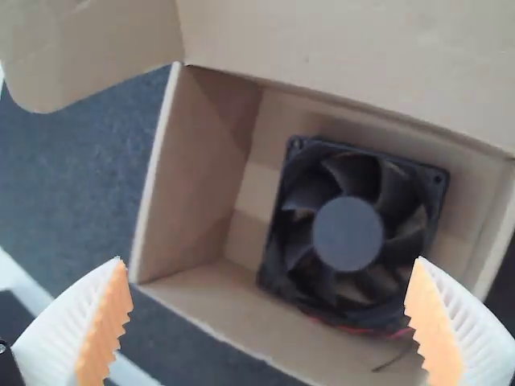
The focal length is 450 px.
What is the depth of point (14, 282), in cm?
46.6
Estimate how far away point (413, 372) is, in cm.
21.7
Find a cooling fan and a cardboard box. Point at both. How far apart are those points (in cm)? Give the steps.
Cooling fan: pixel (356, 213), depth ≈ 23.0 cm
Cardboard box: pixel (410, 80), depth ≈ 14.9 cm
Gap across the image ≈ 5.1 cm
Depth gap = 23.0 - 14.9 = 8.1 cm
Distance = √(gap across the image² + depth gap²) = √(5.1² + 8.1²) = 9.6 cm
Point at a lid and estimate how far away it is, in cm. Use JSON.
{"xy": [433, 62], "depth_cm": 13.9}
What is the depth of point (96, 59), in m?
0.159
